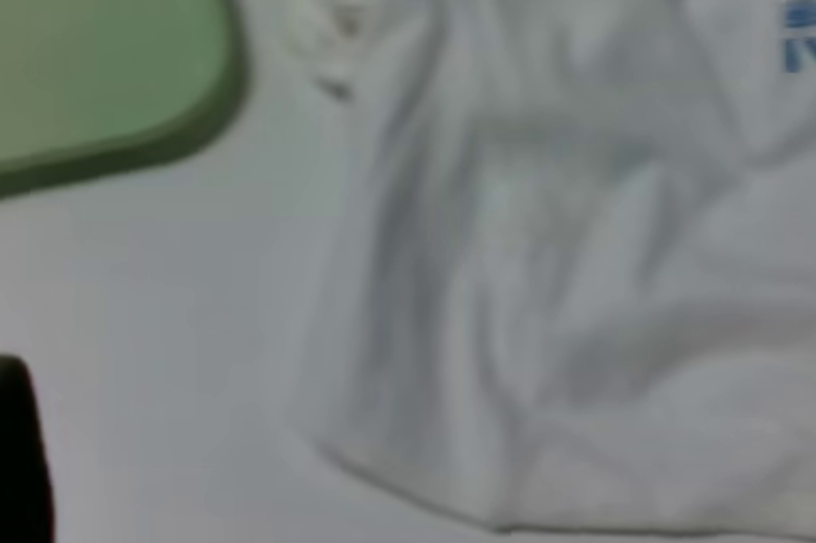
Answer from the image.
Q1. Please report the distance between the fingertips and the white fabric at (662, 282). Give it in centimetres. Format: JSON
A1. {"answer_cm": 26.3}

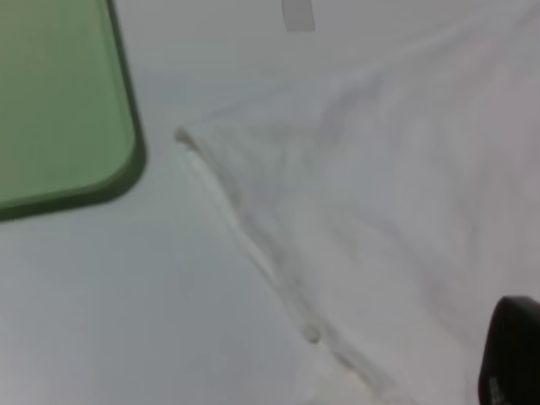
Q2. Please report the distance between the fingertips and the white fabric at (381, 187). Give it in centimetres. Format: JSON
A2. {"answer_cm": 29.3}

